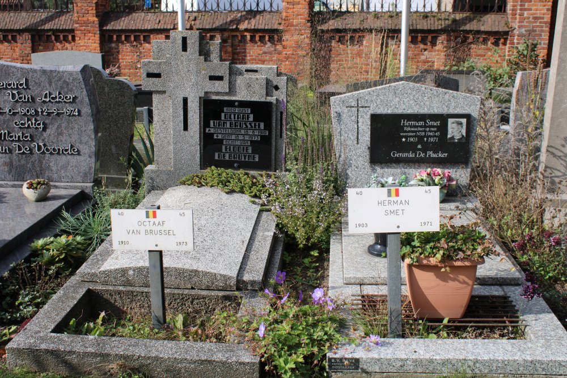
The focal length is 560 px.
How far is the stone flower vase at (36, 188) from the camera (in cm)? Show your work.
Opposite edges: (22, 189), (50, 189)
Physical size: about 28.6 cm
Size in the image = 50 - 22 = 28 px
Depth = focal length * physical size / size in the image = 560 * 28.6 / 28 = 572.0 cm
